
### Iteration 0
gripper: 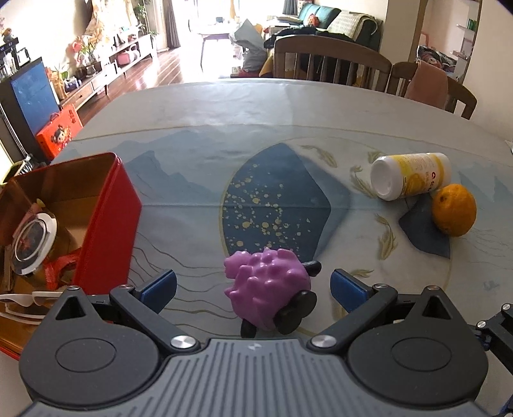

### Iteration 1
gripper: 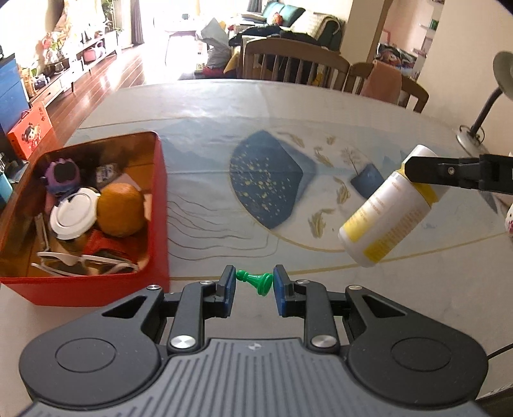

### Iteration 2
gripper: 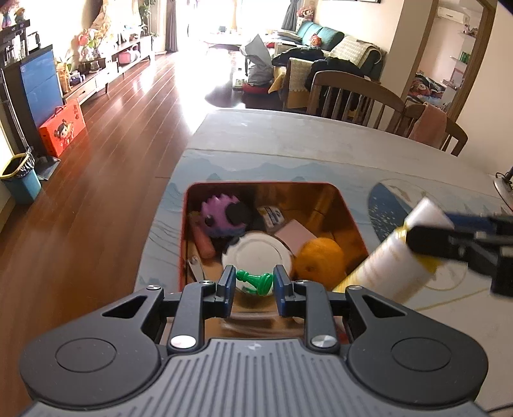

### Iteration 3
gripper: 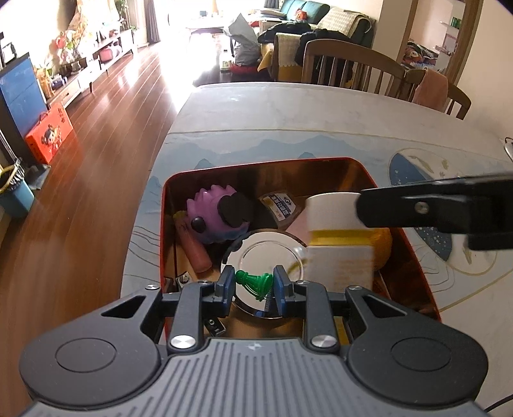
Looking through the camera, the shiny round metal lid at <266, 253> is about 18 cm away.
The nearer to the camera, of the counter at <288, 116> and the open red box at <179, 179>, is the open red box.
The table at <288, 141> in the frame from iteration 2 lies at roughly 45 cm from the camera.
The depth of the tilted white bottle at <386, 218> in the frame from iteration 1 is 16 cm.
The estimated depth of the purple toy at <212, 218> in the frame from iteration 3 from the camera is 18 cm.
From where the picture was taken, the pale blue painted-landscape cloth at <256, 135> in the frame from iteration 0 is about 29 cm away.
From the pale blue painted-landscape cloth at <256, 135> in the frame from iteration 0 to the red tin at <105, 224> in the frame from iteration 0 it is 21 cm.
